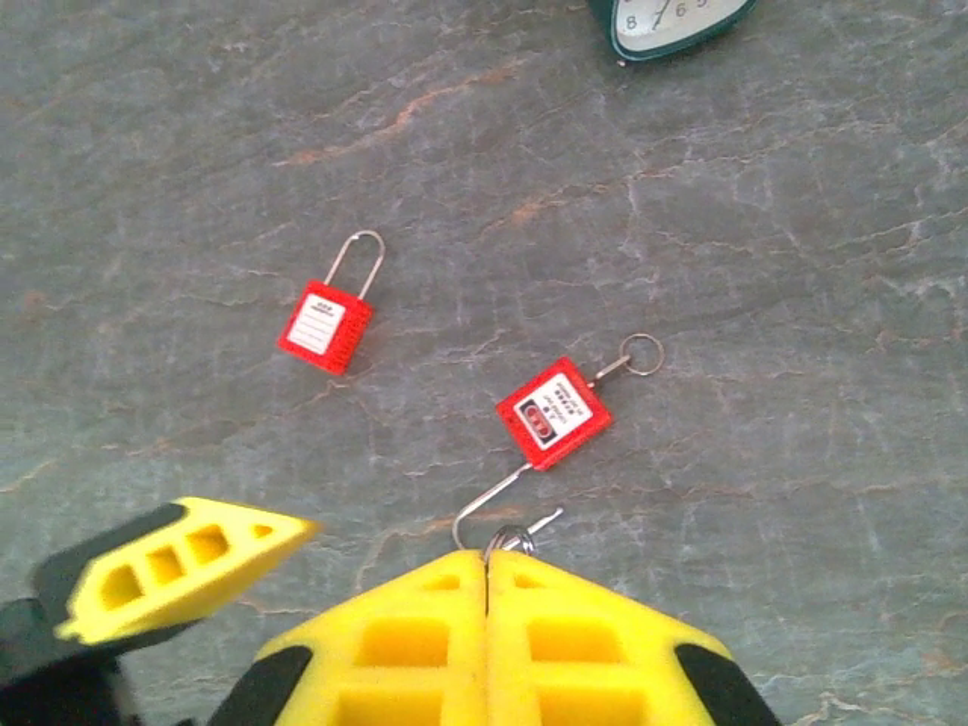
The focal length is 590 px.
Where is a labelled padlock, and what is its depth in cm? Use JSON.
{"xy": [327, 324], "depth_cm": 33.8}
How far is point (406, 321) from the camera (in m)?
0.35
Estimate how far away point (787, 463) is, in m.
0.27
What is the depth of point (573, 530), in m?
0.29
